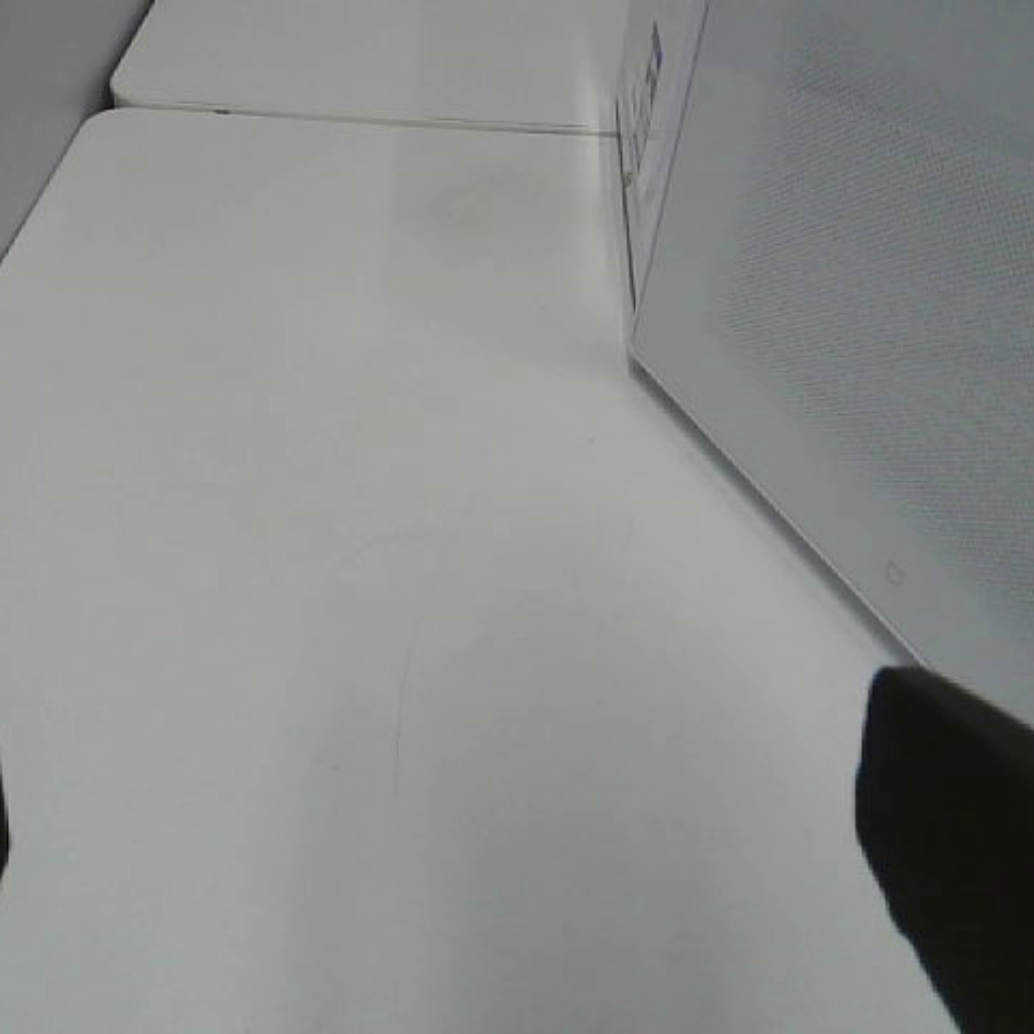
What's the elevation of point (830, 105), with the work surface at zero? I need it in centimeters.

17.8

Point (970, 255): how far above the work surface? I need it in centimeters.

16.3

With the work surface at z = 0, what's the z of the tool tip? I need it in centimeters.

24.8

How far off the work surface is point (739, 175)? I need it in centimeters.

13.3

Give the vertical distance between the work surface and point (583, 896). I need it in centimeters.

0.0

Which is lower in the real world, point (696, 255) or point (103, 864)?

point (103, 864)

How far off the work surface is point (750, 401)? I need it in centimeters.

4.7

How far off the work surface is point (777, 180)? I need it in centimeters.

14.1

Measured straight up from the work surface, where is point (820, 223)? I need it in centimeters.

13.9

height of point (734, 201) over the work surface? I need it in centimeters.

12.2

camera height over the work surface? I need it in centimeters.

35.8

